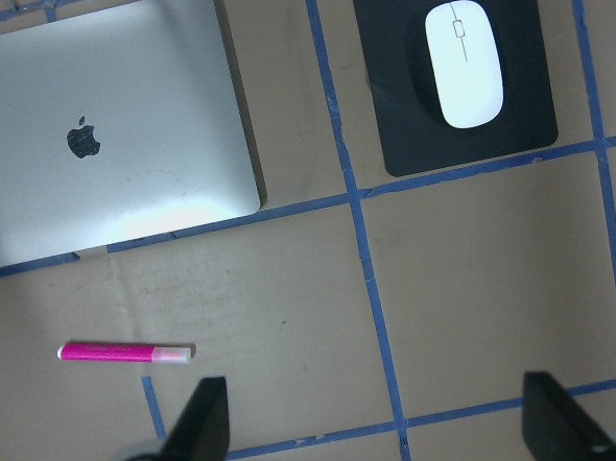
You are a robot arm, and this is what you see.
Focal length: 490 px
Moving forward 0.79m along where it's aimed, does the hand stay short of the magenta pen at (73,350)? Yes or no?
no
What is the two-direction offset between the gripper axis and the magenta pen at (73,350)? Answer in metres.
left 0.279 / down 0.120
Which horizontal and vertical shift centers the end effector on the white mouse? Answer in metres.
right 0.096 / up 0.178
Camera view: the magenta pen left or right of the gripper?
left
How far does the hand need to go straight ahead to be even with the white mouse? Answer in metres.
0.287
